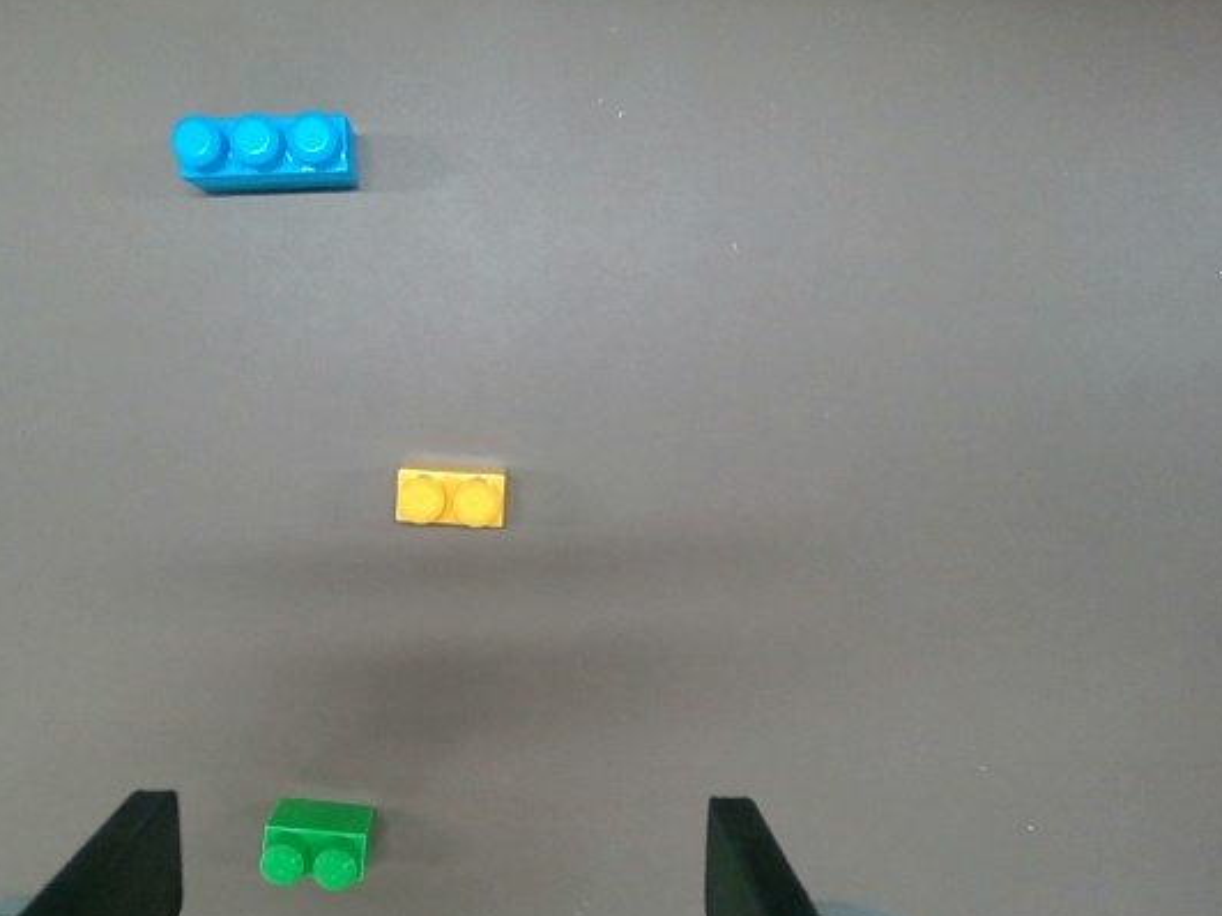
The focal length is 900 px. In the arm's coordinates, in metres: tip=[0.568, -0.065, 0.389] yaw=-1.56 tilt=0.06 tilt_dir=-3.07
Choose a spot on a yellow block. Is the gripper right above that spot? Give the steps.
Yellow block: at (433, 495)
Spot straight below the gripper: (484, 491)
Offset right in the image ≈ -0.029 m
Offset up in the image ≈ -0.002 m
Image right, in the arm's axes = (cos(yaw), sin(yaw)) = (cos(-1.56), sin(-1.56)) = (0.011, -1.000)
Image up, in the arm's axes = (-sin(yaw), cos(yaw)) = (1.000, 0.011)
Move = offset right · image right + offset up · image up = -0.029 · (0.011, -1.000) + (-0.002) · (1.000, 0.011) = (-0.002, 0.029) m
Target = tip + move = (0.568, -0.065) + (-0.002, 0.029) = (0.566, -0.036) m
Length of the move = √((-0.002)² + 0.029²) = 0.029 m
Lined up (within 0.02 m)? 0.029 ≥ 0.02, so no
